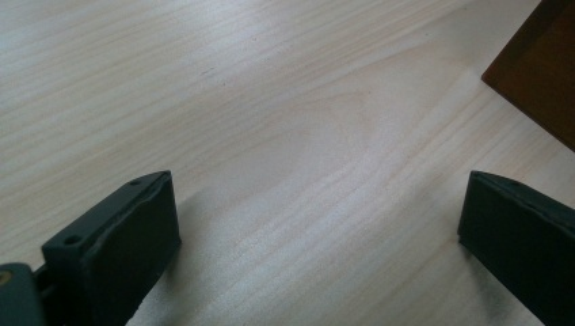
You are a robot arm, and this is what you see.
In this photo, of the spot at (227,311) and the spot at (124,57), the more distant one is the spot at (124,57).
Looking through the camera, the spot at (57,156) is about 11.6cm away.
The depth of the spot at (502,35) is 14.5cm.
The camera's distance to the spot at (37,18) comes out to 15.1cm.
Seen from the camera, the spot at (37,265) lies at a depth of 9.8cm.
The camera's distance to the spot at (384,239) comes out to 10.2cm.
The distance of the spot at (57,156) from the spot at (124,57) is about 5.4cm.
